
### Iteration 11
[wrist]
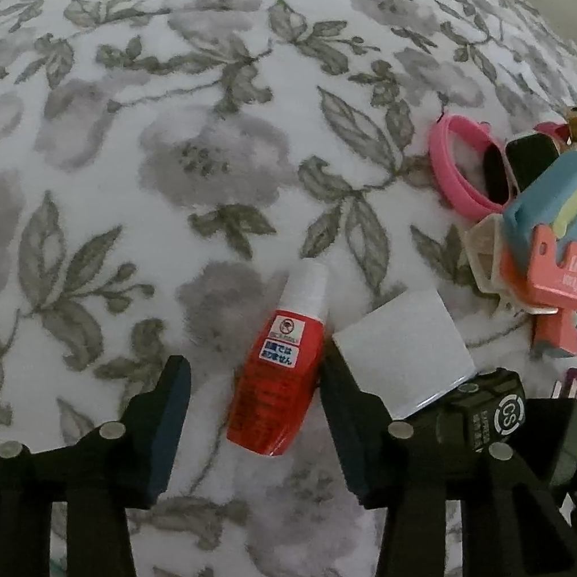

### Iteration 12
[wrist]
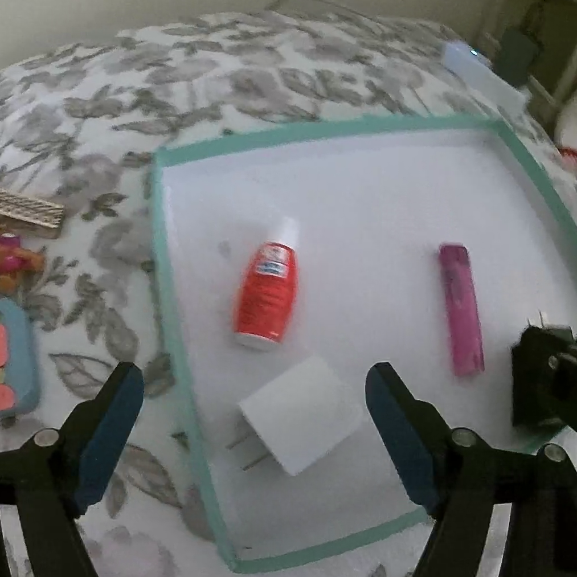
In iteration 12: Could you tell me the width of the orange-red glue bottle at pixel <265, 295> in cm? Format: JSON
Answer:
{"answer_cm": 2.8}
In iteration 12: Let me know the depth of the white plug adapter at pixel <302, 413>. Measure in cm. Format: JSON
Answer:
{"answer_cm": 13.9}
